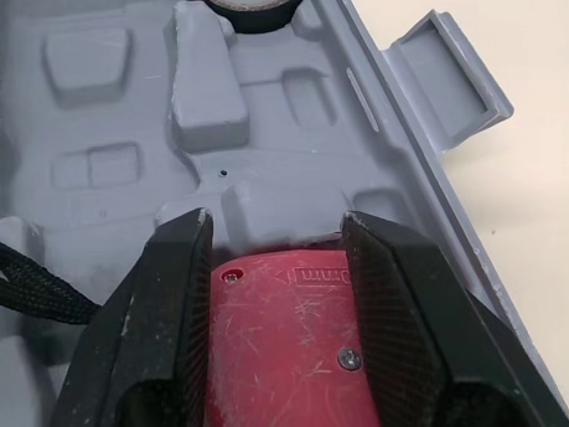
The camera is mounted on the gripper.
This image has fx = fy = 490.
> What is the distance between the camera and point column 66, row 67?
The camera is separated from point column 66, row 67 by 144 mm.
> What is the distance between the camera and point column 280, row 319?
The camera is separated from point column 280, row 319 by 98 mm.
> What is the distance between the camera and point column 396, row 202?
The camera is separated from point column 396, row 202 by 138 mm.
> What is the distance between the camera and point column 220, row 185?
The camera is separated from point column 220, row 185 by 131 mm.
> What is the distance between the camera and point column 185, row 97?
The camera is separated from point column 185, row 97 by 134 mm.
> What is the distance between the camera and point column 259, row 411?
The camera is separated from point column 259, row 411 by 86 mm.
